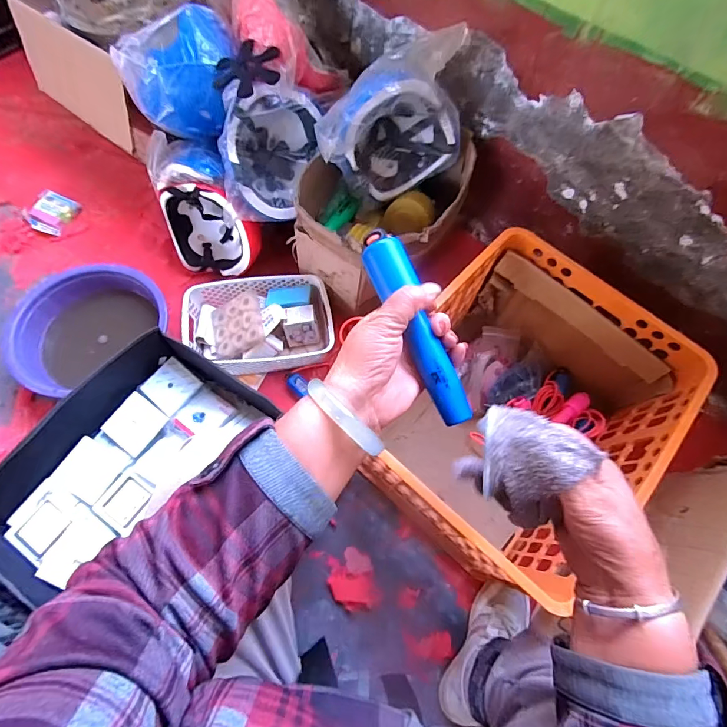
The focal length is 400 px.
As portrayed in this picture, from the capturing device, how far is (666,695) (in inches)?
9.37

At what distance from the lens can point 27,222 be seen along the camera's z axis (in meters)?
1.010

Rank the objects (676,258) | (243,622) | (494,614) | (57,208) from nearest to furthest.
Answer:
(243,622) < (494,614) < (676,258) < (57,208)

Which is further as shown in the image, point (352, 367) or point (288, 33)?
point (288, 33)

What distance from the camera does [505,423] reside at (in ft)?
1.095

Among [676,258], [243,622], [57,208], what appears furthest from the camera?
[57,208]

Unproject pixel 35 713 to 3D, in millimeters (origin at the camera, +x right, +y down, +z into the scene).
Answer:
(-138, 147, 169)

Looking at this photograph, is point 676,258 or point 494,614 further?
point 676,258

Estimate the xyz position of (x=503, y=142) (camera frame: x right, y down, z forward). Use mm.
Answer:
(286, -452, 824)

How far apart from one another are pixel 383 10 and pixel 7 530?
113.8cm

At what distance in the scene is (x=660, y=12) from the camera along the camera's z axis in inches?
21.22

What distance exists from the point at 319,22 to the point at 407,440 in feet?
3.005

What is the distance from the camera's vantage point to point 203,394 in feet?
2.529

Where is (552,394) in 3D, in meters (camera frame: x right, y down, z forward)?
(0.382, 0.062, 0.814)

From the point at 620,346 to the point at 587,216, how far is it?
0.281m

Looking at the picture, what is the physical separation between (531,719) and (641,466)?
1.218ft

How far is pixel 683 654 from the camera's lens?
0.813 ft

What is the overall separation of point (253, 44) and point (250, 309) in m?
0.470

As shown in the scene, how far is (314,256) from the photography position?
0.833 meters

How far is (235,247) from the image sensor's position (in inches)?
38.16

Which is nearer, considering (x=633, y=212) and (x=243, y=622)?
(x=243, y=622)

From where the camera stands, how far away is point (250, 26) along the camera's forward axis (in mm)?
708

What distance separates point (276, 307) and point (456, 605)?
67.6cm
